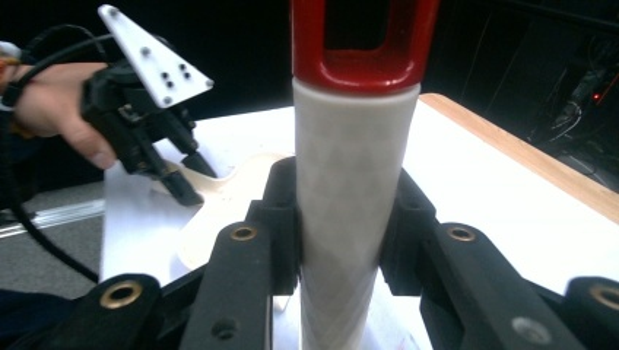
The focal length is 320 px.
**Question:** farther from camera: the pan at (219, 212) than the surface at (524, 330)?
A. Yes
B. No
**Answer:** A.

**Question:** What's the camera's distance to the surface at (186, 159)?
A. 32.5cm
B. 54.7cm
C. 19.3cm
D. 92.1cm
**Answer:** A.

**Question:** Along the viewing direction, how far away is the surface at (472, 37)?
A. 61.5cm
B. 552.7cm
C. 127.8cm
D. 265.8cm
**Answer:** C.

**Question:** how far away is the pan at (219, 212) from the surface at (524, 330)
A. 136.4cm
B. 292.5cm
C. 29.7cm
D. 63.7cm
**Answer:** C.

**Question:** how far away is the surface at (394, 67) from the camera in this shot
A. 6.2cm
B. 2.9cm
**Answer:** A.

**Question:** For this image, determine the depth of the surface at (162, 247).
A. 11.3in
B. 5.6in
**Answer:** A.

